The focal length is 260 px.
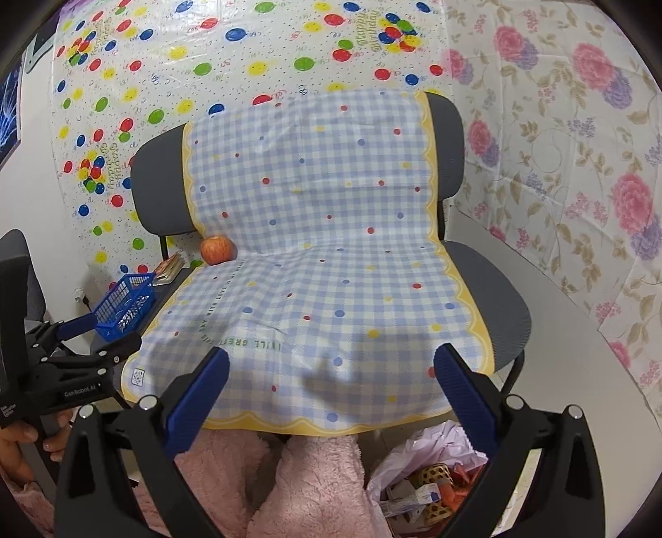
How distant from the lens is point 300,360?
1.022 feet

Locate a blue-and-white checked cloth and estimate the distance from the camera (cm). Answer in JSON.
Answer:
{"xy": [323, 257], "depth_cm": 51.8}

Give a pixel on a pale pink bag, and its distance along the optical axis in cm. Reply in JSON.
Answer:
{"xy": [430, 445], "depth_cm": 35.6}

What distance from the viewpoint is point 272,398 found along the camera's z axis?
0.32 metres

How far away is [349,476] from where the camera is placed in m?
0.29

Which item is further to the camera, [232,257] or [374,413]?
[232,257]

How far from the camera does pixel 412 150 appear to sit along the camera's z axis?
0.48 metres

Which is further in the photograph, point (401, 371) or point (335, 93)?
point (335, 93)

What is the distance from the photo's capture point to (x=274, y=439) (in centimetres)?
39.5

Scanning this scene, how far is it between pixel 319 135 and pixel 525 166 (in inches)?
20.04

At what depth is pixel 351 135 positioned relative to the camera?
48.0 cm

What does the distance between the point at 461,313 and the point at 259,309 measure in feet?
1.01

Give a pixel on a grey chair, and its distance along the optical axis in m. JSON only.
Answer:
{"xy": [492, 290], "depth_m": 0.371}

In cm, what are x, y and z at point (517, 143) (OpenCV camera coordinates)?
(47.2, -34.4, 44.5)

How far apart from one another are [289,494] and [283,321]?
263 mm

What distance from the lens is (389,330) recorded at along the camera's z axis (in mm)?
341

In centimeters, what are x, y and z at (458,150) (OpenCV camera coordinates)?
(29.0, -29.1, 47.0)

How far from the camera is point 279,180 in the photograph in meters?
0.51

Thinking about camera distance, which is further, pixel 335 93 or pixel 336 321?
pixel 335 93

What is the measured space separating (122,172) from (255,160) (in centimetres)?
47.0
